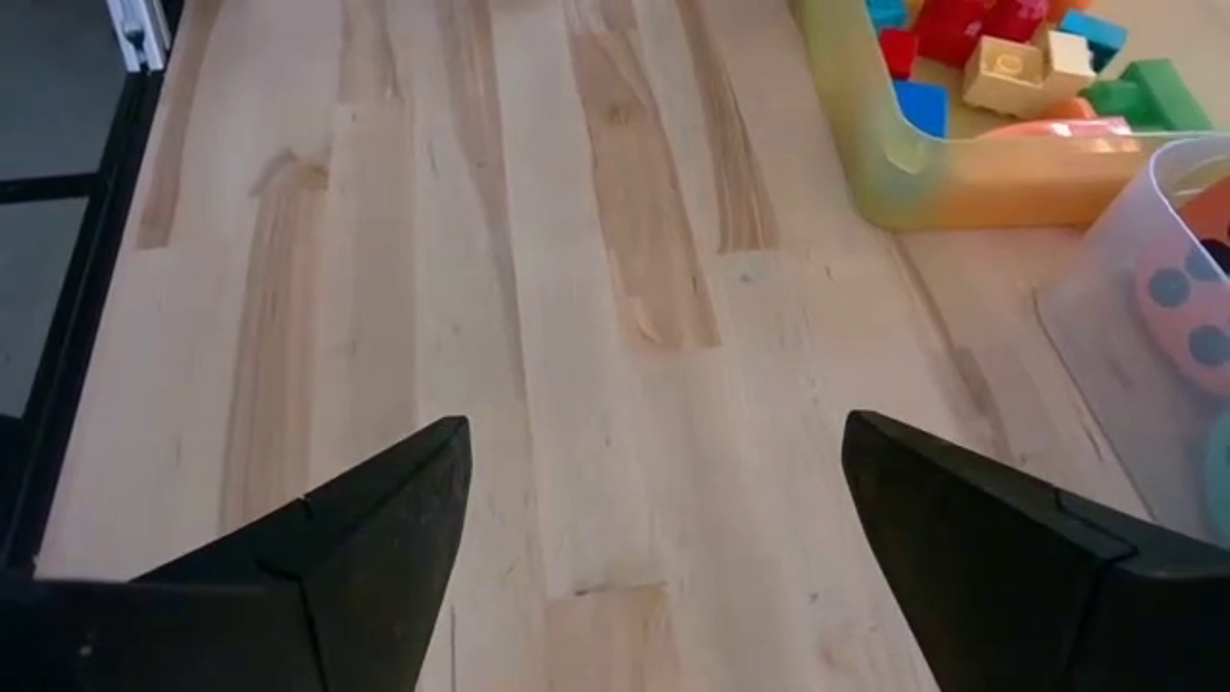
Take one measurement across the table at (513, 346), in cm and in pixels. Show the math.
Physical span ~ 42.6 cm
Opposite edges: (97, 346), (1050, 346)
Apparent span = 1050 - 97 = 953 px
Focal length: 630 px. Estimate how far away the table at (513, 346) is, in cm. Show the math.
Distance = focal length * physical span / apparent span = 630 * 42.6 / 953 = 28.2 cm
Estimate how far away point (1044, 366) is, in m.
0.275
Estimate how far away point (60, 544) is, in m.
0.235
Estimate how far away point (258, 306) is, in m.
0.285
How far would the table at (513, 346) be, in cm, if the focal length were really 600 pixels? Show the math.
Distance = focal length * physical span / apparent span = 600 * 42.6 / 953 = 26.8 cm
